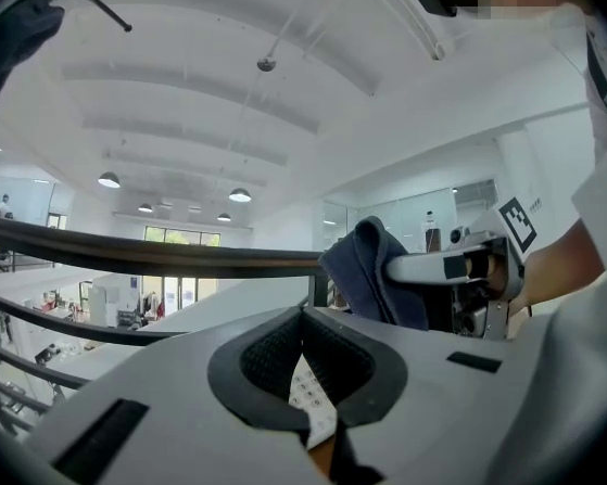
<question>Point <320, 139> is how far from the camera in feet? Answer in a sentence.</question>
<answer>I'd say 12.9ft.</answer>
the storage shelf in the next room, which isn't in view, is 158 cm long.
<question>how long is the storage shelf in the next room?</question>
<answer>the storage shelf is 158 cm long.</answer>
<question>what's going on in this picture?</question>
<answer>a wide-angle view from a gripper shows its dark jaws in front, another gripper holding a dark blue cloth beside a railing, and a big white room with windows behind.</answer>
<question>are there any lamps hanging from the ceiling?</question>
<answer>yes, there are a few</answer>
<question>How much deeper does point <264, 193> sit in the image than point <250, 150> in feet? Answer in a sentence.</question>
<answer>Depth difference is 7.1ft.</answer>
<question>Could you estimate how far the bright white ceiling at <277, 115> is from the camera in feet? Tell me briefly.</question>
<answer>Roughly 10.6ft.</answer>
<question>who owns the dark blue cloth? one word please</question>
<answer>unknown</answer>
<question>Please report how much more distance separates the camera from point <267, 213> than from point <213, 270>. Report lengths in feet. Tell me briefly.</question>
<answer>20.1ft behind.</answer>
